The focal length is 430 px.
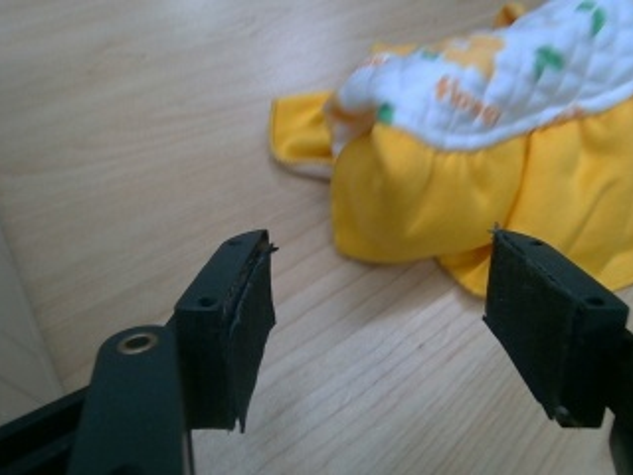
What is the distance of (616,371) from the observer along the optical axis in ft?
0.222

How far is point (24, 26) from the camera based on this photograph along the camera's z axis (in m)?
0.258

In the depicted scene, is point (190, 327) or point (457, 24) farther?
point (457, 24)

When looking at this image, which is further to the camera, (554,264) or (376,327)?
(376,327)

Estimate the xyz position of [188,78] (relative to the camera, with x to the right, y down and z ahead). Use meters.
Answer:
(-0.069, -0.087, 0.237)

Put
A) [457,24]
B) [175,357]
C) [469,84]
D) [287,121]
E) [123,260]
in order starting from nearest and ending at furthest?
[175,357], [469,84], [123,260], [287,121], [457,24]

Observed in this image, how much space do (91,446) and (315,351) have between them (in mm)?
109

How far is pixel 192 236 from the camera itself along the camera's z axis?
180 mm

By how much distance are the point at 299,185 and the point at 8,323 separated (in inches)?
4.65

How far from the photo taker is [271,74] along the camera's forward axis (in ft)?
0.791

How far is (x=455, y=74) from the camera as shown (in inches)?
5.56

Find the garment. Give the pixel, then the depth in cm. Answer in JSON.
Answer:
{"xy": [533, 149], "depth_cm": 15.5}

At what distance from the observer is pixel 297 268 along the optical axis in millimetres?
173

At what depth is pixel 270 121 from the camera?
22.0 cm

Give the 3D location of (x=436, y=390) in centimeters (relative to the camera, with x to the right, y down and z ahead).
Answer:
(4.2, 5.3, 14.8)

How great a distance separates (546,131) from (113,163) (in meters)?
0.185

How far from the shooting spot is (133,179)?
19.7 cm
